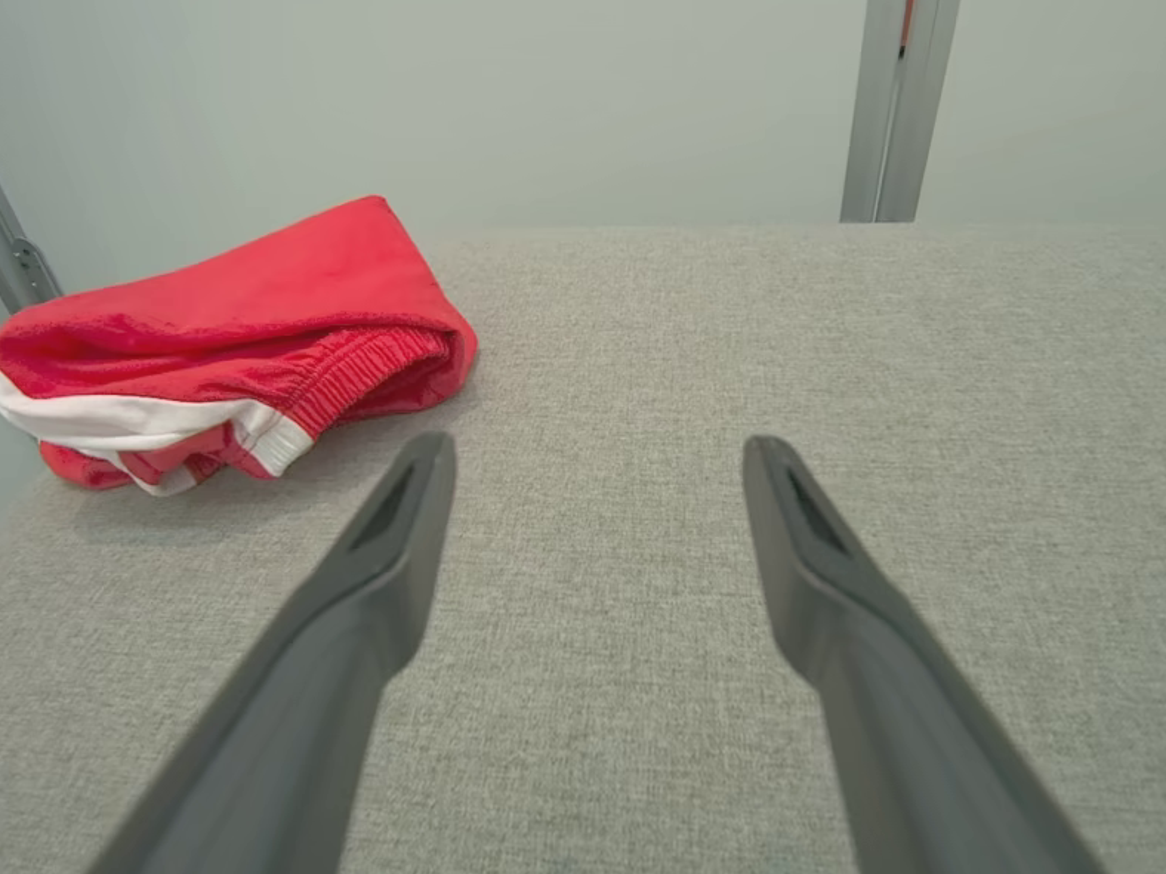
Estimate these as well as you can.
The garment has a depth from the camera of 22.6 cm.
From one end to the other, the garment is roughly 14.2 cm.
